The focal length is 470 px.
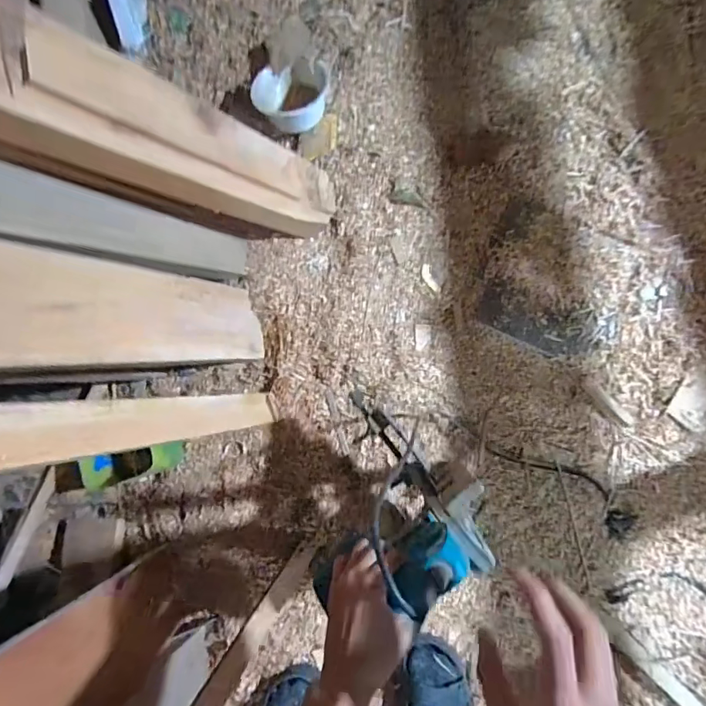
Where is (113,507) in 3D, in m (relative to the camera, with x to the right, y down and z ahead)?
(-0.412, 0.266, 0.821)

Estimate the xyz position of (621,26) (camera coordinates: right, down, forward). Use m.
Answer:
(0.492, -0.598, 0.864)

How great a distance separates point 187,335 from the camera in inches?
25.34

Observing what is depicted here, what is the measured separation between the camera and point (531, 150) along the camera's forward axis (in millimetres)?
860

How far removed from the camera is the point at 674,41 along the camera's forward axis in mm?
831

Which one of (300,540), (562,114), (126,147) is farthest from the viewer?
(562,114)

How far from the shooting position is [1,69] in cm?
40.6

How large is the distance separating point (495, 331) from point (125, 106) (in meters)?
0.627

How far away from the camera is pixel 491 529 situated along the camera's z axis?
0.783m

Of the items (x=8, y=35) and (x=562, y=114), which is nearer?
(x=8, y=35)

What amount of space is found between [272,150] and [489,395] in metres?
0.527

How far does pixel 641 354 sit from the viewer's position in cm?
80.9

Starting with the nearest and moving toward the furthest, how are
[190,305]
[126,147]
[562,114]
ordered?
[126,147], [190,305], [562,114]

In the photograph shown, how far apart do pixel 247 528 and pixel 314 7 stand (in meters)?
0.943

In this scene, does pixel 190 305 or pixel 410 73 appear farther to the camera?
pixel 410 73

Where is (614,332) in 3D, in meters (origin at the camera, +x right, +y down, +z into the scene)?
(0.451, -0.034, 0.813)

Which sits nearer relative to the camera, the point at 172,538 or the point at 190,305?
the point at 190,305

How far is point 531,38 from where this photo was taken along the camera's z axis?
87.3 cm

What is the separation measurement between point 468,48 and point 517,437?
0.716m

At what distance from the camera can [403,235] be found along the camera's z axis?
827mm

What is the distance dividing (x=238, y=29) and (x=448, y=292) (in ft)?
2.084

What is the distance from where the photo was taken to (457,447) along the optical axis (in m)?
0.801

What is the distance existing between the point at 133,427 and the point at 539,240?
2.299 ft
